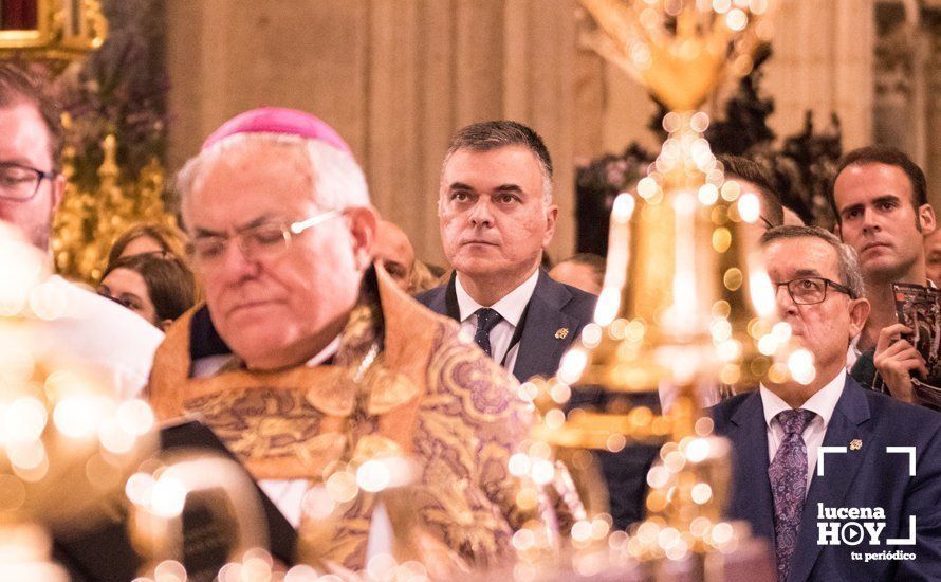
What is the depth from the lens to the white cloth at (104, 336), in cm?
748.6
